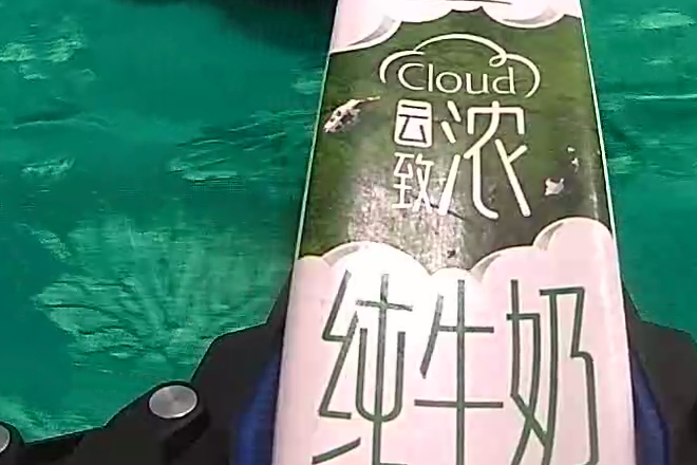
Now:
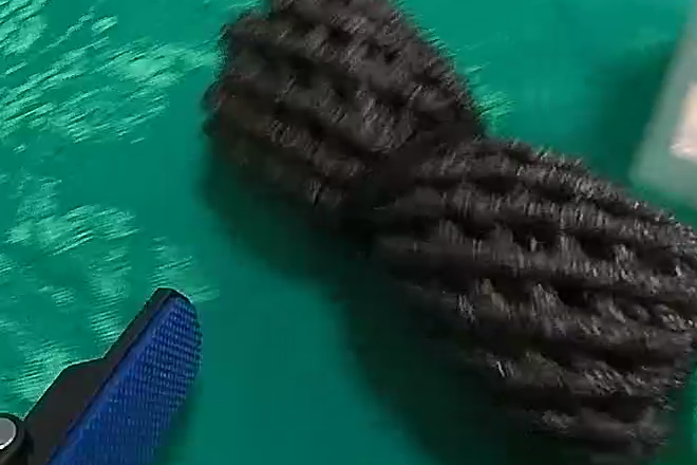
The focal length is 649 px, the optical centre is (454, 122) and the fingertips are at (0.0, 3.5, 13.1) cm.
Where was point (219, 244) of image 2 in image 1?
[120, 5]
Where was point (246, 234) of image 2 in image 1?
out of view
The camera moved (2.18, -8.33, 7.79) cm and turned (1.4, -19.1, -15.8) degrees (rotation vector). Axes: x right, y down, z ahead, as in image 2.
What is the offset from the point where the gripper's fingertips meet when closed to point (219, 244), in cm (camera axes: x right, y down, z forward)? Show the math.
In image 1: (120, 5)
Lens distortion: too large to triangulate
Depth ≈ 13.8 cm
Right of the camera ≈ -5.3 cm
Down from the camera ≈ 2.8 cm
Offset = (right, down, depth) - fingertips = (-5.3, 2.8, 13.8) - (0.0, 3.5, 13.1) = (-5.3, -0.7, 0.7) cm
Between the fingers? no
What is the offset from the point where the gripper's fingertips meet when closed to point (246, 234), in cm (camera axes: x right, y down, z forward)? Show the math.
In image 1: out of view, so can't triangulate
Depth ≈ 14.0 cm
Right of the camera ≈ -4.7 cm
Down from the camera ≈ 2.5 cm
Offset = (right, down, depth) - fingertips = (-4.7, 2.5, 14.0) - (0.0, 3.5, 13.1) = (-4.7, -1.0, 0.9) cm
Between the fingers? maybe
